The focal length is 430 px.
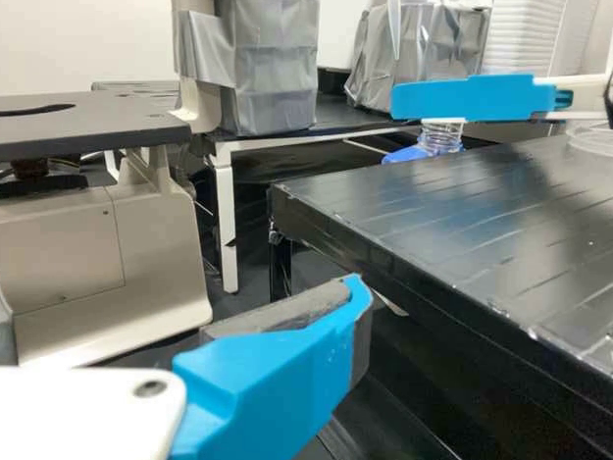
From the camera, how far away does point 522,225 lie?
0.218 meters

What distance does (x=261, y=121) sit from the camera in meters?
0.376

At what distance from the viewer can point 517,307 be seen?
0.491 feet

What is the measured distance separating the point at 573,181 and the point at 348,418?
219 millimetres

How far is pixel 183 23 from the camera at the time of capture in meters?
0.342

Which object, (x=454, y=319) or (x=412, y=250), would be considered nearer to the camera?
(x=454, y=319)

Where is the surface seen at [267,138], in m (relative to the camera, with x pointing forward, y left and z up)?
(0.393, 0.036, 0.084)

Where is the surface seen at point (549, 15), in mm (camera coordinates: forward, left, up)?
(514, -288, 255)

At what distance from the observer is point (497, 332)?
0.147 m

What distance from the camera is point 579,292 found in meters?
0.159

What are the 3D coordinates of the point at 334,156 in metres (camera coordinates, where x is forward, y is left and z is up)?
(0.887, -0.059, 0.153)

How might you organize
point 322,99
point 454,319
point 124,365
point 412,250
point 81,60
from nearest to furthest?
point 454,319 < point 412,250 < point 124,365 < point 322,99 < point 81,60

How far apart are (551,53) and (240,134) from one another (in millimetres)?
424

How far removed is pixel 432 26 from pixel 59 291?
1.352 feet

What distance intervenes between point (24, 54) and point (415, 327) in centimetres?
81.8

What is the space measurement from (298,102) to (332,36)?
26.6 cm

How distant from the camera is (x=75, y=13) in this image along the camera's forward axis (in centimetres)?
78.6

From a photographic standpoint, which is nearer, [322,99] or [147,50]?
[322,99]

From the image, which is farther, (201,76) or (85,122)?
(201,76)

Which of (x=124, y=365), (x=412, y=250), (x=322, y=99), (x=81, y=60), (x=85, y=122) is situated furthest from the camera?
(x=81, y=60)

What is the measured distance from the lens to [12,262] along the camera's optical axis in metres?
0.302

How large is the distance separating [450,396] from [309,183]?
0.187m

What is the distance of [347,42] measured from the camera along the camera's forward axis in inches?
23.44
